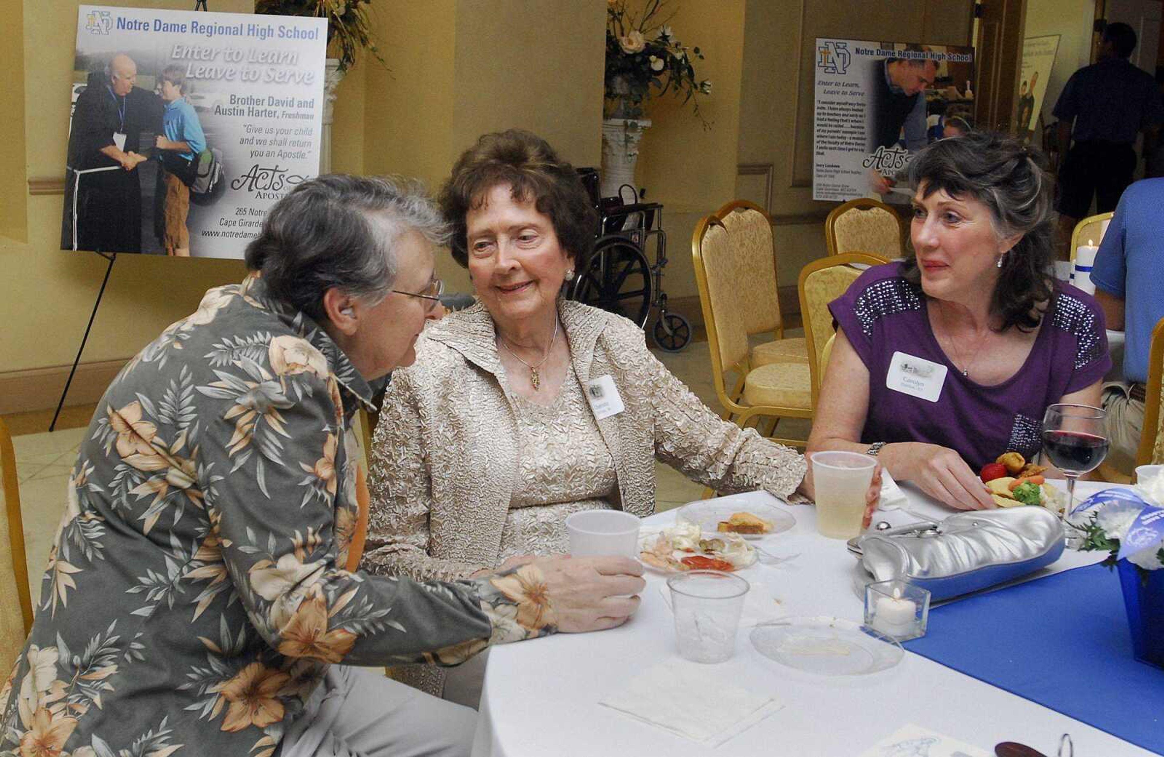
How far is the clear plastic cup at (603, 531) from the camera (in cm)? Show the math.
Edge pixels: (566, 531), (639, 533)
Real size ≈ 9.5 cm
Size in the image = sqrt((639 - 566)^2 + (533 - 531)^2) = 73 px
Focal length ≈ 1170 px
Depth = focal length * real size / size in the image = 1170 * 9.5 / 73 = 152.3 cm
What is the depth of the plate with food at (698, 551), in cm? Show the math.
Edge pixels: (639, 552), (755, 549)
Real size ≈ 16.0 cm
Size in the image = sqrt((755 - 639)^2 + (552 - 549)^2) = 116 px
Depth = focal length * real size / size in the image = 1170 * 16.0 / 116 = 161.4 cm
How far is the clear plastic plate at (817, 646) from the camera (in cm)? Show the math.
Edge pixels: (753, 646), (901, 646)
Real size ≈ 16.9 cm
Size in the image = 901 - 753 = 148 px
Depth = focal length * real size / size in the image = 1170 * 16.9 / 148 = 133.6 cm
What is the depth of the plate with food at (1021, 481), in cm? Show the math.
Edge pixels: (988, 492), (1059, 493)
Real size ≈ 11.3 cm
Size in the image = sqrt((1059 - 988)^2 + (493 - 492)^2) = 71 px
Depth = focal length * real size / size in the image = 1170 * 11.3 / 71 = 186.2 cm
